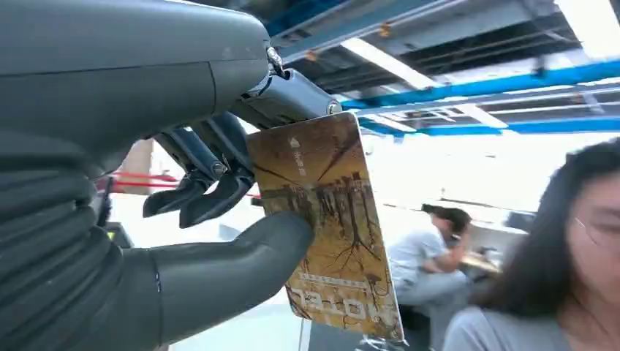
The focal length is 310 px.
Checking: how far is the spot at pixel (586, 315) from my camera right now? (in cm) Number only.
44.1
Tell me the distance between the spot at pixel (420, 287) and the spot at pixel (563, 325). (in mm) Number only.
1798
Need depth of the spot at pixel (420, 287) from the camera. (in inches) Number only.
84.1
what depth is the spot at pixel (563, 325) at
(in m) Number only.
0.457
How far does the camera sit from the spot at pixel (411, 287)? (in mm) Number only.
2145
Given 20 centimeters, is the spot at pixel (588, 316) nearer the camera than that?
No.
